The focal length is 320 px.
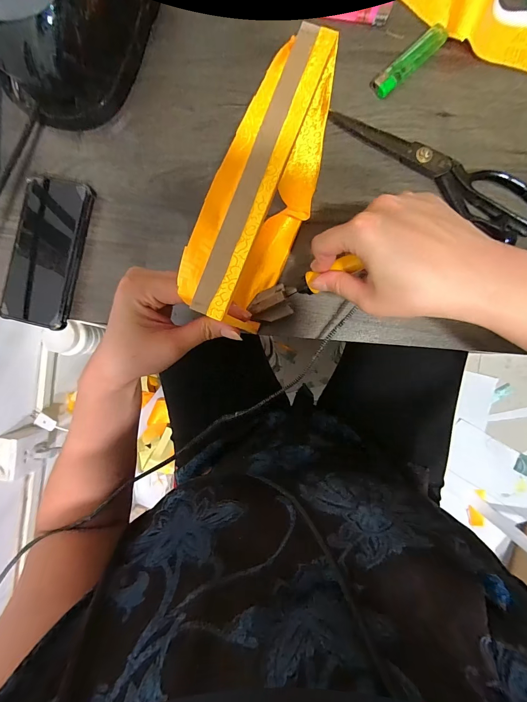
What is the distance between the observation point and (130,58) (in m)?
0.336

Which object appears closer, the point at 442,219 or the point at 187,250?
the point at 187,250

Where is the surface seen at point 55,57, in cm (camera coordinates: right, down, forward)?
(-20.1, -28.4, 30.9)

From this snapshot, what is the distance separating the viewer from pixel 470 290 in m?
0.194

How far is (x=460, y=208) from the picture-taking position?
0.322 meters

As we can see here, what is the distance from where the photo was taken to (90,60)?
0.316m

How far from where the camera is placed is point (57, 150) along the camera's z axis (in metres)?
0.372

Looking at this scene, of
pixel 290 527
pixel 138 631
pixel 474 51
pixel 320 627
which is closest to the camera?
pixel 320 627

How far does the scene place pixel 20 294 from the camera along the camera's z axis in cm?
39.9

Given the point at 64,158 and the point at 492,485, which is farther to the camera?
the point at 492,485

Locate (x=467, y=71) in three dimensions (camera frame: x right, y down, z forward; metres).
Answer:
(0.209, -0.286, 0.327)

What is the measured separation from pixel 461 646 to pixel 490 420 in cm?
106.8

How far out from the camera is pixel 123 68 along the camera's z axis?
336 mm

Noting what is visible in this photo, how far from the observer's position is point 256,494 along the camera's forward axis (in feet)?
0.891

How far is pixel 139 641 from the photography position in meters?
0.180

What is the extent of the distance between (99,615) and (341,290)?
28.0cm

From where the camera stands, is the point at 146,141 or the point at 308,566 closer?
the point at 308,566

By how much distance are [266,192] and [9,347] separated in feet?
2.175

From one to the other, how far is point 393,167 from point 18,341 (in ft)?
2.336

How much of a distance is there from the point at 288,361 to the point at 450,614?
89.0cm

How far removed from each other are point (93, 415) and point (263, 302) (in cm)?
19.2

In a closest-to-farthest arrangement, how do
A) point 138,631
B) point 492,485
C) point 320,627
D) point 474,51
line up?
point 320,627 < point 138,631 < point 474,51 < point 492,485

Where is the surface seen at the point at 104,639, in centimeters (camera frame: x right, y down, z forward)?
(-9.3, 17.0, 18.8)
